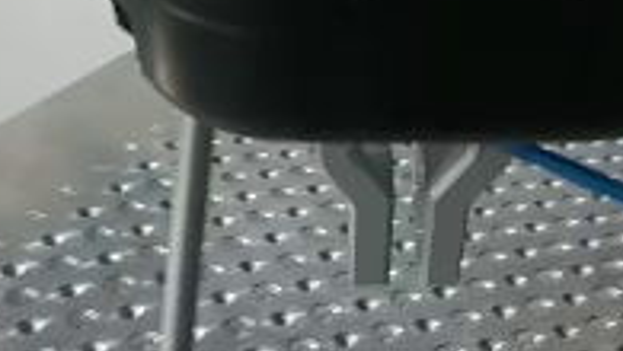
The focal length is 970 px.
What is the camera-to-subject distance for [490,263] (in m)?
0.334

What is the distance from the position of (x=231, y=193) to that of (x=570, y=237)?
12.6 centimetres

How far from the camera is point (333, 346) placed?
28.3cm

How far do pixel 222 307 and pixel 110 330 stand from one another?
0.034 meters

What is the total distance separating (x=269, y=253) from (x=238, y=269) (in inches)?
0.57

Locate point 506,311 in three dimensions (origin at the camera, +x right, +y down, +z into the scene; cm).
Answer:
(6.3, 4.4, 31.3)

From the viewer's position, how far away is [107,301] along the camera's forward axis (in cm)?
28.8

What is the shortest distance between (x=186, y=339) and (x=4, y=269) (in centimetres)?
8.7

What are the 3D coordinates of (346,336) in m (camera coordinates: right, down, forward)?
(0.011, 0.048, 0.289)

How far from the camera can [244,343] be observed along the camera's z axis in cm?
27.9

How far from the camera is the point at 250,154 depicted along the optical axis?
38.2 centimetres

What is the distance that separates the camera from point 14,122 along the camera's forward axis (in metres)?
0.380

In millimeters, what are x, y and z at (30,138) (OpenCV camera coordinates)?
(-106, -14, 369)

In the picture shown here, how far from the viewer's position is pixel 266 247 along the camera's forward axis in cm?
32.5

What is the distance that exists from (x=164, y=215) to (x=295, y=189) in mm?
53

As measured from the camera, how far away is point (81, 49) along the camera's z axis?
4.642 ft

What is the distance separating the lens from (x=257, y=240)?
32.7cm

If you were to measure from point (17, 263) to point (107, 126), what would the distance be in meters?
0.100
